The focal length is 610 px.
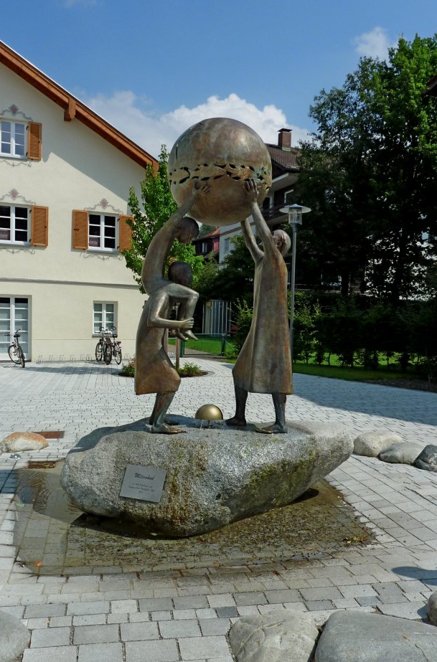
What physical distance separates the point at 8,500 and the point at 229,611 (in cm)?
296

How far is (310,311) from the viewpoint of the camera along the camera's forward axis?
2700 cm

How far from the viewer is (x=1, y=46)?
69.4ft

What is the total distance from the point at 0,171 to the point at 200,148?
18.5 meters

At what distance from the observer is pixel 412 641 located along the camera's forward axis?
10.8 ft

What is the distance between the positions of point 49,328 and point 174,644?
20.1m

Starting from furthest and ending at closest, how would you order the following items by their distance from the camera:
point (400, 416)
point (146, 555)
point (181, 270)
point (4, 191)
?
point (4, 191), point (400, 416), point (181, 270), point (146, 555)

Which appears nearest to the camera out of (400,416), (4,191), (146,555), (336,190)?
(146,555)

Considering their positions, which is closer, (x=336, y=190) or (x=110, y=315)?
(x=110, y=315)

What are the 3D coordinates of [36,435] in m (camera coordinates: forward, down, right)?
(8.41, 1.46, -2.53)

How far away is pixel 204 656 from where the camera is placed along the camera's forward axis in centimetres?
331

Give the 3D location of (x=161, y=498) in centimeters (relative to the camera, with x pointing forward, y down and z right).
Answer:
(495, 137, -46)

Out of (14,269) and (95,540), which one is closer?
(95,540)

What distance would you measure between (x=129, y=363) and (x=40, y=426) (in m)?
9.08

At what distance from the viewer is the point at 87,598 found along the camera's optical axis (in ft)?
13.0

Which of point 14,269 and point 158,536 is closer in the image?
point 158,536

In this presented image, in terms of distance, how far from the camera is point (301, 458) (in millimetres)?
5500

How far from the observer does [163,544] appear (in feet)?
16.3

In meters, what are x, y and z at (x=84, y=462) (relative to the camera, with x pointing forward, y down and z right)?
(5.21, 1.14, -1.16)

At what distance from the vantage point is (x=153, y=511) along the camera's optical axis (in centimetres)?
496

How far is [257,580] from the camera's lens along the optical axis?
431cm

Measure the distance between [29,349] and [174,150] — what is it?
17871 millimetres

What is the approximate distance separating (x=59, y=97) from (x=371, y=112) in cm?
1728
